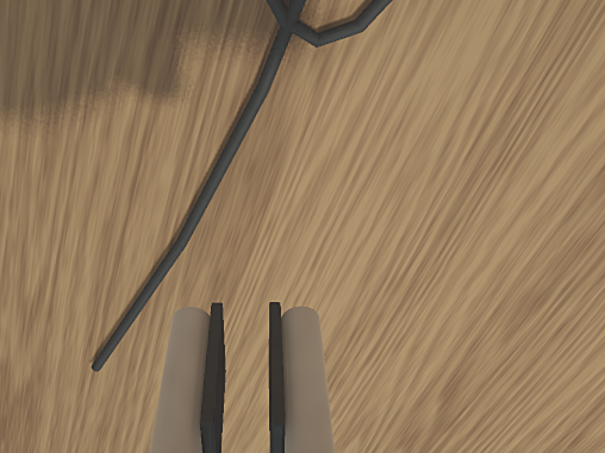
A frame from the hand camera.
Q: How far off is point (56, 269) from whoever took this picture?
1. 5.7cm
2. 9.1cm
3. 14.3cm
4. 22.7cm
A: 4.
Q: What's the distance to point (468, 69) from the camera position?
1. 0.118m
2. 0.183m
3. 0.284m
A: 2.
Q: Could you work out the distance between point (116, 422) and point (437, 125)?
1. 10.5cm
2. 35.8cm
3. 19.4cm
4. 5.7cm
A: 3.
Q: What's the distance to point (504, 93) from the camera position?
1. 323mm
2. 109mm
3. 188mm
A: 3.
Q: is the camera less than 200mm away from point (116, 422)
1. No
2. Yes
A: 1.
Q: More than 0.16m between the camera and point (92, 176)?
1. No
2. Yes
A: 2.
